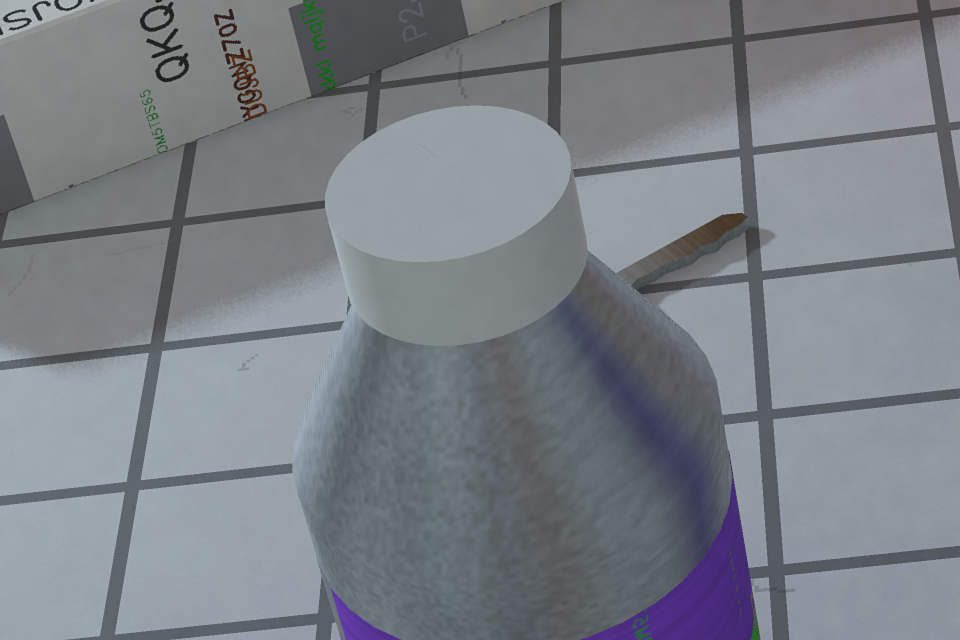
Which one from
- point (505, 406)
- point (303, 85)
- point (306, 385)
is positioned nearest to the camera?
point (505, 406)

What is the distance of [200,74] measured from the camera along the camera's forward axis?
58.2cm

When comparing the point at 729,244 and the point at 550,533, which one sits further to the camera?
the point at 729,244

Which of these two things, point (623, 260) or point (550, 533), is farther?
point (623, 260)

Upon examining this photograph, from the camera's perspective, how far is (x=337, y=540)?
1.185 ft

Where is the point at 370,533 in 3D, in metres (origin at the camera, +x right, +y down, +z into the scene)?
(-0.013, 0.026, 0.357)

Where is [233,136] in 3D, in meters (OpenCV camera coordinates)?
(-0.050, -0.037, 0.590)

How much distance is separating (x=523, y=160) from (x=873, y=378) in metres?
0.169

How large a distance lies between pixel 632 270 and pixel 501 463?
0.186 meters

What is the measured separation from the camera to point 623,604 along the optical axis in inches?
14.12

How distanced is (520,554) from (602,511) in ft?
0.037

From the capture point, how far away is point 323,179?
57.4 centimetres

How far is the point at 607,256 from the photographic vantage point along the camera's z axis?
540 millimetres

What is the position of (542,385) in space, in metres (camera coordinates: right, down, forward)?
(0.007, 0.008, 0.348)

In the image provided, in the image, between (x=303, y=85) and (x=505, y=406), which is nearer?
(x=505, y=406)

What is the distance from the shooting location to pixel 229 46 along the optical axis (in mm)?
581

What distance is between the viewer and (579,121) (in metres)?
0.573

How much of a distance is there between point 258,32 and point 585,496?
0.822 ft

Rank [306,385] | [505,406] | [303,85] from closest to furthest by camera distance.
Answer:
[505,406] < [306,385] < [303,85]

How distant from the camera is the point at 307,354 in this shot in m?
0.533

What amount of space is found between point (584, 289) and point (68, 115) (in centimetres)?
24.4

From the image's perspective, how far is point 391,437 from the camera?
0.353 m
